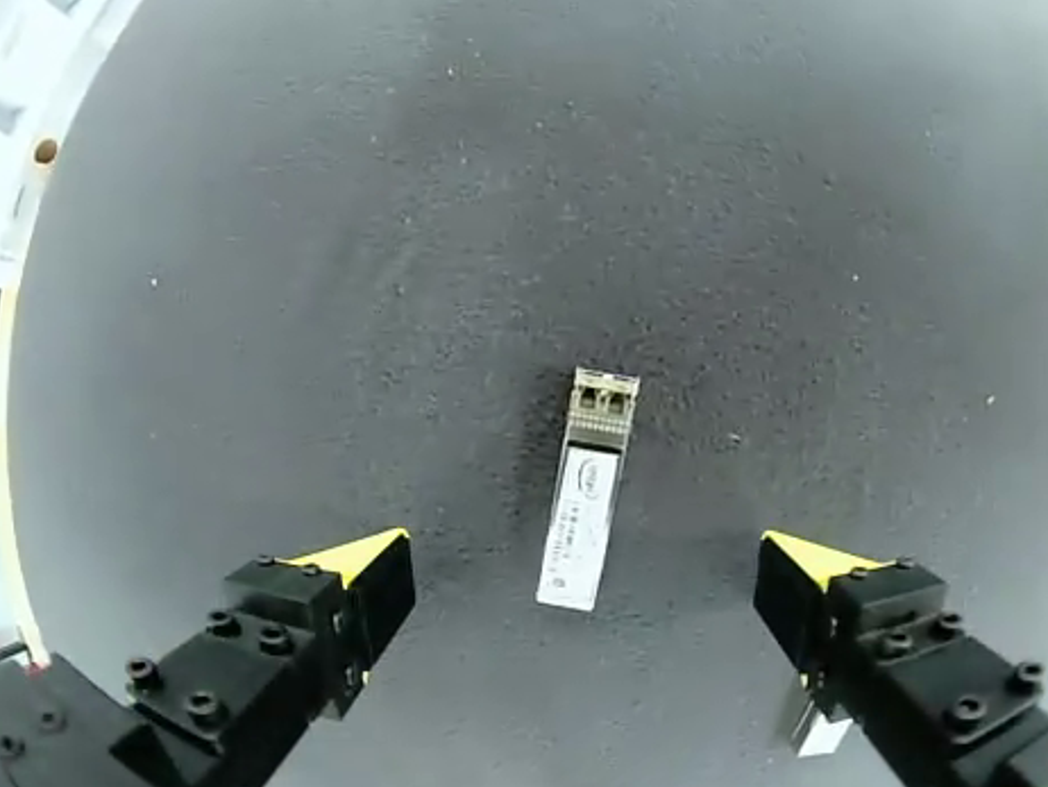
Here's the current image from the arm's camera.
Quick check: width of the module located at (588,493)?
1.4 centimetres
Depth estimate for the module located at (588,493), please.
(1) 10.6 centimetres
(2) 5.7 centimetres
(1) 10.6 centimetres
